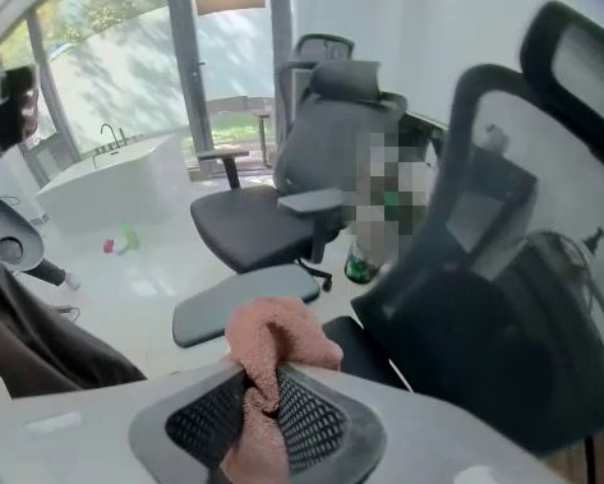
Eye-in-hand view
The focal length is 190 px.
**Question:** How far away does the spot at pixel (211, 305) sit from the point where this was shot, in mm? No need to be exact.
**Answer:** 256

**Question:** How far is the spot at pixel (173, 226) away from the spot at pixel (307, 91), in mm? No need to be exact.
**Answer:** 1326

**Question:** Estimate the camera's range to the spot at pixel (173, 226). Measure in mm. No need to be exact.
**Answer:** 1337

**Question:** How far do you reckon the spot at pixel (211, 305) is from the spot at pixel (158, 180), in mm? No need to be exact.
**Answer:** 1524

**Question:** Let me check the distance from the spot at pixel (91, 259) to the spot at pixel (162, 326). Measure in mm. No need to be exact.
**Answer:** 1014

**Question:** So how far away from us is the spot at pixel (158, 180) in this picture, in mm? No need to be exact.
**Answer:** 1251

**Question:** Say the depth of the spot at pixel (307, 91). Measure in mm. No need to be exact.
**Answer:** 869

